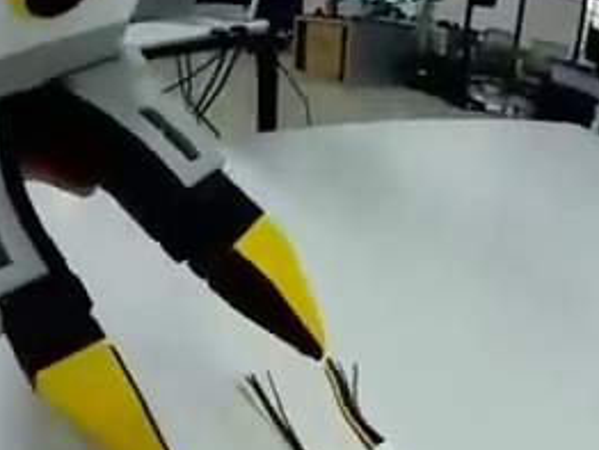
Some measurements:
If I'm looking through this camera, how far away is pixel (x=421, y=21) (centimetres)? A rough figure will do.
496 centimetres or so.
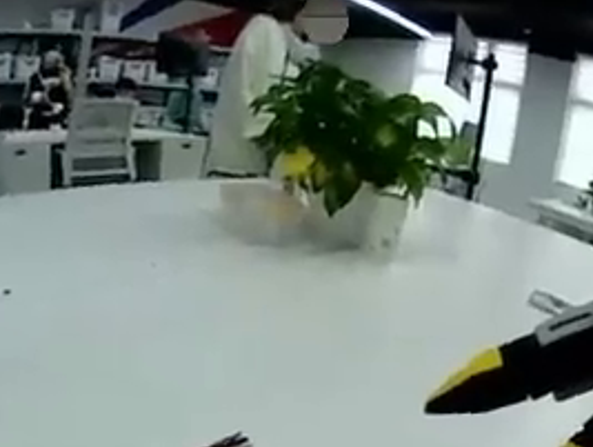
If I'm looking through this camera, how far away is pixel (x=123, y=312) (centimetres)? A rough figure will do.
48 centimetres or so.
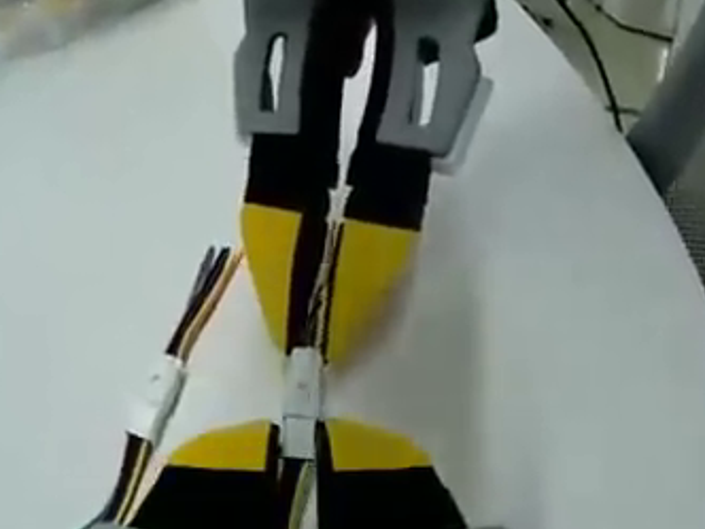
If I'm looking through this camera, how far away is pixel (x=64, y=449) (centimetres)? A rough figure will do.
13 centimetres or so.
